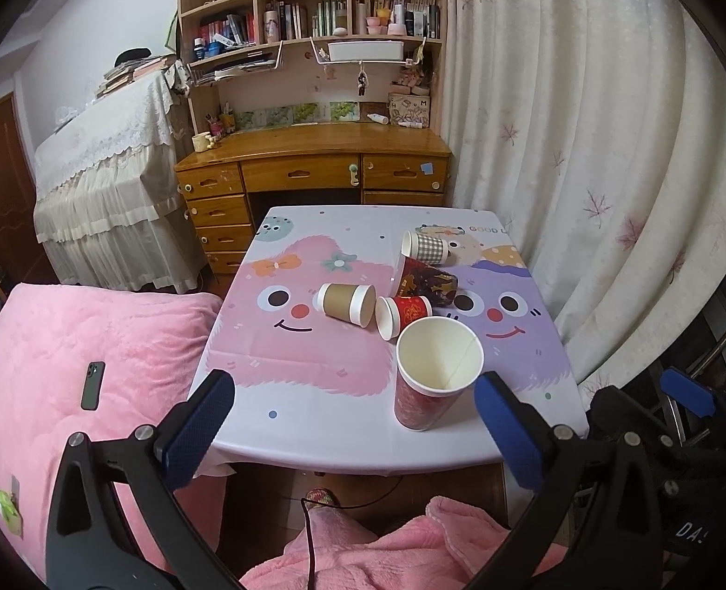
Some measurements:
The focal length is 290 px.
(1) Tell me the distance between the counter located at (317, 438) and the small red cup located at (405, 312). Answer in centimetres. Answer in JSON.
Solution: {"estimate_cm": 27.5}
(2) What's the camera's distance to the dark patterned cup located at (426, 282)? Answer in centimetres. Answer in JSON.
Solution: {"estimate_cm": 57.4}
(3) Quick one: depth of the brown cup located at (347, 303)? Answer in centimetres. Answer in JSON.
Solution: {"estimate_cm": 55.2}
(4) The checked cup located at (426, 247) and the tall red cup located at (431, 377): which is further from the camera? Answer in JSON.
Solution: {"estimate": "checked cup"}
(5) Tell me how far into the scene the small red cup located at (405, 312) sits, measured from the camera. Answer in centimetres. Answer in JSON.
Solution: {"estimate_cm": 52.8}
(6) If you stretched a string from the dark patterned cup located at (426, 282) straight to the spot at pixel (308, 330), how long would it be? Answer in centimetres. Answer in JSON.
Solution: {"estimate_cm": 26.4}
